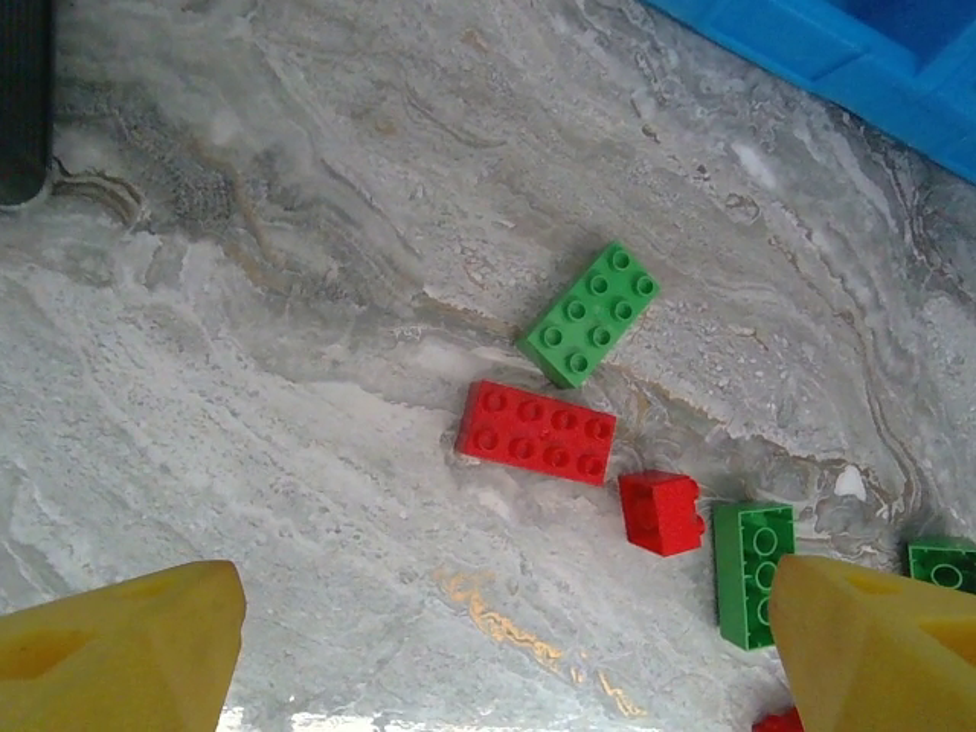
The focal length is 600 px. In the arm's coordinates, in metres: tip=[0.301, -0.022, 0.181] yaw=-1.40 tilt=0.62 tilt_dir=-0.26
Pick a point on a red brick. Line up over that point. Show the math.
Red brick: pixel (537, 432)
Where the gripper would land: (388, 493)
Gap right in the image ≈ 0.060 m
Gap up in the image ≈ 0.026 m
Image right, in the arm's axes = (cos(yaw), sin(yaw)) = (cos(-1.40), sin(-1.40)) = (0.170, -0.985)
Image up, in the arm's axes = (-sin(yaw), cos(yaw)) = (0.985, 0.170)
Move = gap right × image right + gap up × image up = 0.060 × (0.170, -0.985) + 0.026 × (0.985, 0.170) = (0.036, -0.055) m
New position = tip + move = (0.301, -0.022) + (0.036, -0.055) = (0.337, -0.077) m
Length of the move = √(0.036² + (-0.055)²) = 0.066 m
Lined up before moving (within 0.02 m)? 0.066 ≥ 0.02, so no
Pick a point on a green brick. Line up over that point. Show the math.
Green brick: pixel (592, 313)
Where the gripper would land: (388, 493)
Gap right in the image ≈ 0.085 m
Gap up in the image ≈ 0.078 m
Image right, in the arm's axes = (cos(yaw), sin(yaw)) = (cos(-1.40), sin(-1.40)) = (0.170, -0.985)
Image up, in the arm's axes = (-sin(yaw), cos(yaw)) = (0.985, 0.170)
Move = gap right × image right + gap up × image up = 0.085 × (0.170, -0.985) + 0.078 × (0.985, 0.170) = (0.091, -0.070) m
New position = tip + move = (0.301, -0.022) + (0.091, -0.070) = (0.392, -0.092) m
Length of the move = √(0.091² + (-0.070)²) = 0.115 m
Lined up before moving (within 0.02 m)? 0.115 ≥ 0.02, so no
